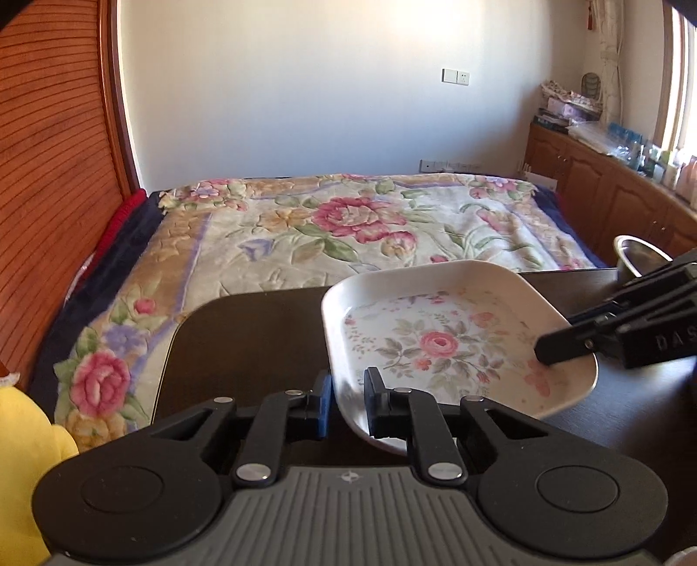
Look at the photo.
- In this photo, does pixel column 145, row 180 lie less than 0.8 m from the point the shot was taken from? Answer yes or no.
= No.
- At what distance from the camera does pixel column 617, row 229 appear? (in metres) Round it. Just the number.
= 1.1
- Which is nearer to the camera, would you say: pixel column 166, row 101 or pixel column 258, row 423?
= pixel column 258, row 423
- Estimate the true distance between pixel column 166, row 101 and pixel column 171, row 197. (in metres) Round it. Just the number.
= 1.0
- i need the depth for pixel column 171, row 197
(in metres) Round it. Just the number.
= 0.9
